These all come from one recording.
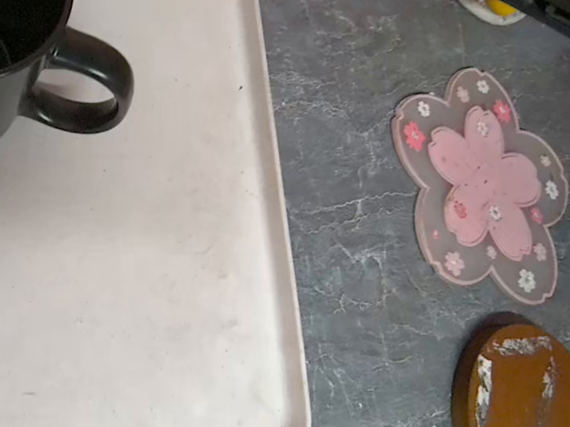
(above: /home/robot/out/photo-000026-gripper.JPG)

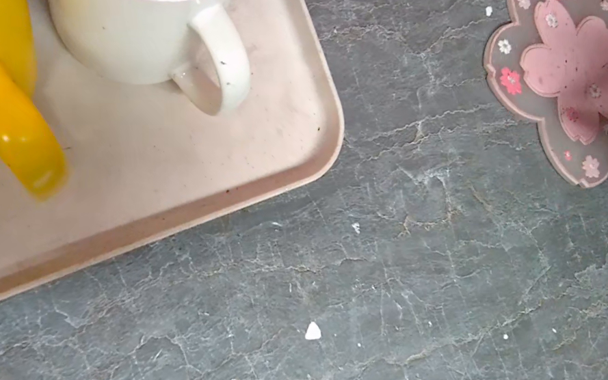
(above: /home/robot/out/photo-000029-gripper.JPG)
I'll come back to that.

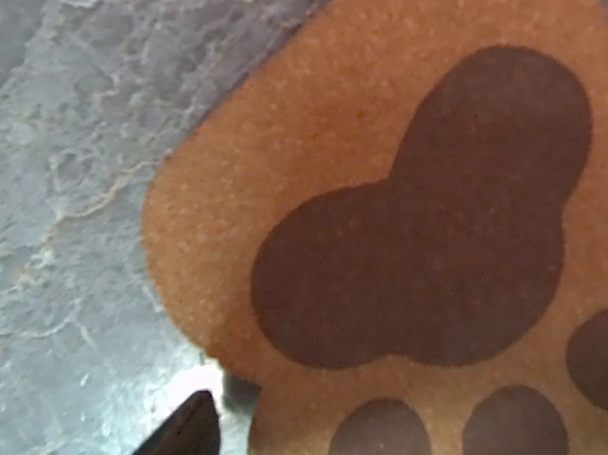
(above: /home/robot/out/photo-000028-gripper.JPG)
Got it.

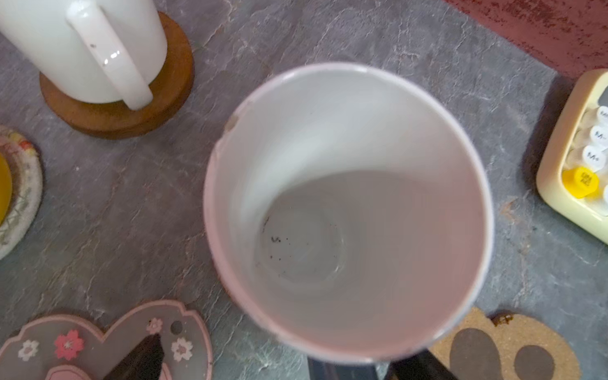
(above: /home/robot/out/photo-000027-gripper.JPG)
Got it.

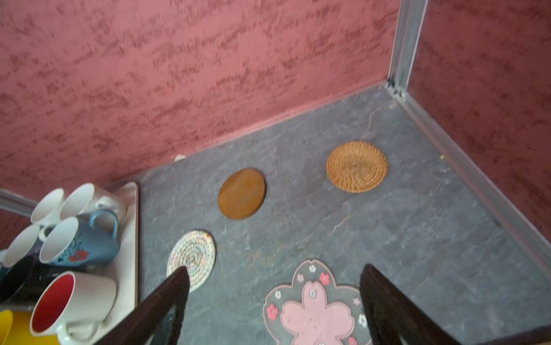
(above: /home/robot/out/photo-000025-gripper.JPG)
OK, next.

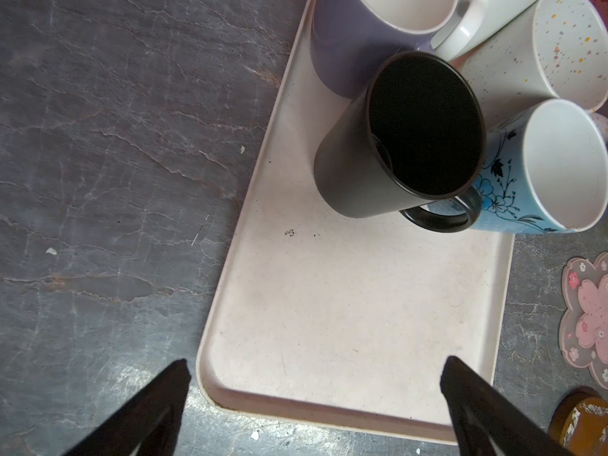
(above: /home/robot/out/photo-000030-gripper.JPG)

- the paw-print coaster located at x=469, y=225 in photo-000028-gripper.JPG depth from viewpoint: 0.087 meters
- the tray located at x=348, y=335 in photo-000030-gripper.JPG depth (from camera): 0.222 meters
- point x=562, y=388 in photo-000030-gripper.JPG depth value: 0.282 meters
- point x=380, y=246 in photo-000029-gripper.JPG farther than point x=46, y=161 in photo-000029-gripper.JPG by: 0.142 meters
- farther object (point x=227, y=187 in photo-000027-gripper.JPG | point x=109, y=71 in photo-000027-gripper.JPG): point x=109, y=71 in photo-000027-gripper.JPG
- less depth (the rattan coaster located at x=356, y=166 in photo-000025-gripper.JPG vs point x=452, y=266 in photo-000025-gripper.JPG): point x=452, y=266 in photo-000025-gripper.JPG
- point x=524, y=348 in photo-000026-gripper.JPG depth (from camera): 0.418 meters
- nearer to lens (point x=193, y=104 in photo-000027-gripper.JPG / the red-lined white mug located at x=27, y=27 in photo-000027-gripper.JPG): the red-lined white mug located at x=27, y=27 in photo-000027-gripper.JPG
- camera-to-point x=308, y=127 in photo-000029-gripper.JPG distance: 0.263 meters
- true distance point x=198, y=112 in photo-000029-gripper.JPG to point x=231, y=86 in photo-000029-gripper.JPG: 0.059 meters
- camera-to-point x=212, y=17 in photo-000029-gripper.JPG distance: 0.171 meters
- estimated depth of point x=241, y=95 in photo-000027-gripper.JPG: 0.214 meters
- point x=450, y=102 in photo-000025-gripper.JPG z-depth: 0.370 meters
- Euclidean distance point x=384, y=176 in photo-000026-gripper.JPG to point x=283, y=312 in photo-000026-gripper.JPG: 0.120 meters
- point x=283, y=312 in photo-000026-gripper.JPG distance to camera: 0.322 meters
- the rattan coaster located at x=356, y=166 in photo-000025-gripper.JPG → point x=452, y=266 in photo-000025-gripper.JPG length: 0.184 meters
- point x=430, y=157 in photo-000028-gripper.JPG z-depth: 0.085 meters
